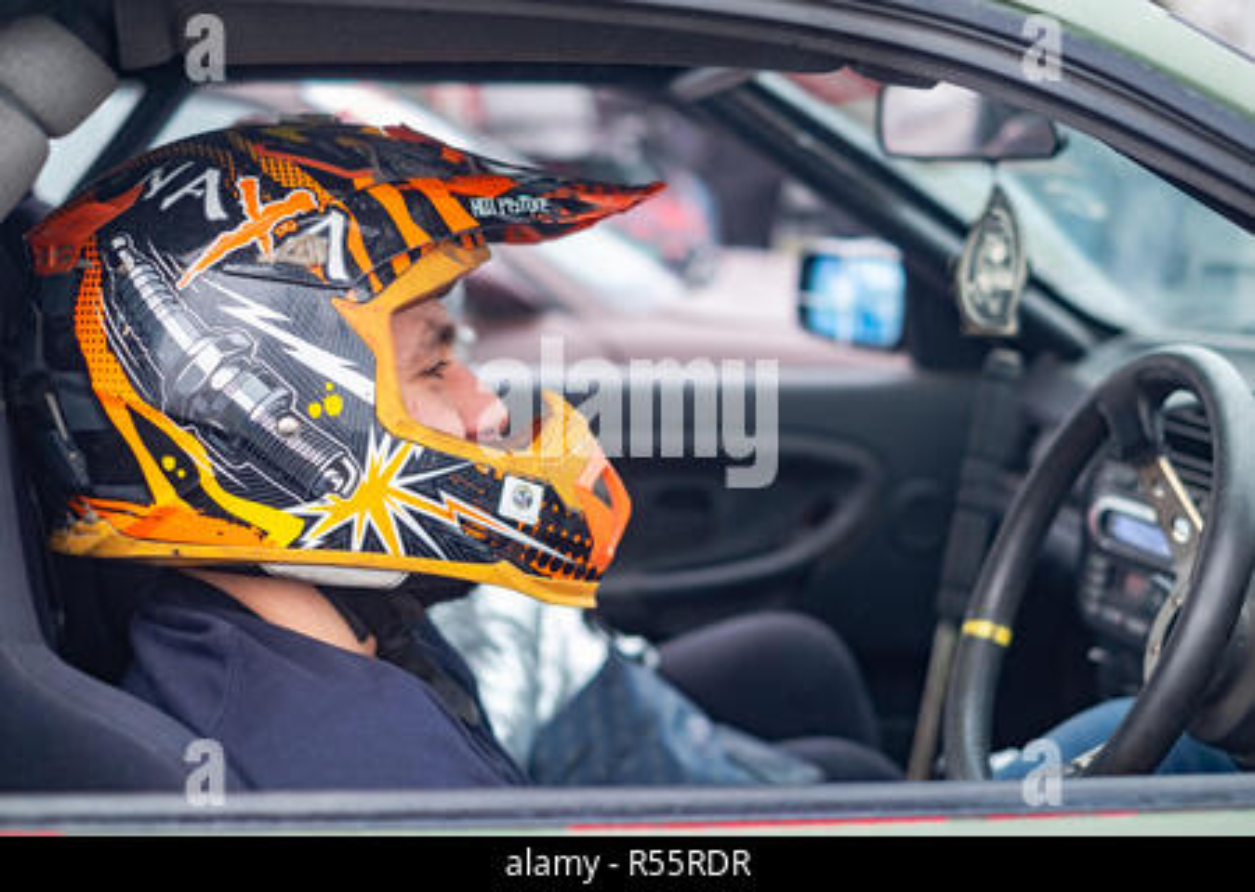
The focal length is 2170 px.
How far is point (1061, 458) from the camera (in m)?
1.530
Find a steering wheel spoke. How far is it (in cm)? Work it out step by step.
Location: (1178, 542)
Edge pixels: (1147, 678), (1169, 461)
Size in pixels = √((1169 - 1147)² + (678 - 461)²) = 218 px
Physical size ≈ 14.0 cm
Distance from the camera = focal length · physical size / size in pixels = 2170 · 14.0 / 218 = 139.4 cm
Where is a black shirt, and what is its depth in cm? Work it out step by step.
Location: (310, 698)
Edge pixels: (132, 645), (522, 776)
Size in pixels = √((522 - 132)² + (776 - 645)²) = 411 px
Physical size ≈ 23.1 cm
Distance from the camera = focal length · physical size / size in pixels = 2170 · 23.1 / 411 = 122.0 cm
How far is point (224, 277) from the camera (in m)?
1.236
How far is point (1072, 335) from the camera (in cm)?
196.8
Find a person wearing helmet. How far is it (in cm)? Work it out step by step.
Location: (319, 447)
Edge pixels: (168, 146), (495, 781)
Size in pixels = √((495 - 168)² + (781 - 146)²) = 714 px
Physical size ≈ 41.1 cm
Distance from the camera = focal length · physical size / size in pixels = 2170 · 41.1 / 714 = 124.9 cm
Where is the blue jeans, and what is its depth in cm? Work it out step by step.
Location: (1105, 728)
Edge pixels: (997, 770), (1236, 765)
Size in pixels = √((1236 - 997)² + (770 - 765)²) = 239 px
Physical size ≈ 16.2 cm
Distance from the camera = focal length · physical size / size in pixels = 2170 · 16.2 / 239 = 147.1 cm
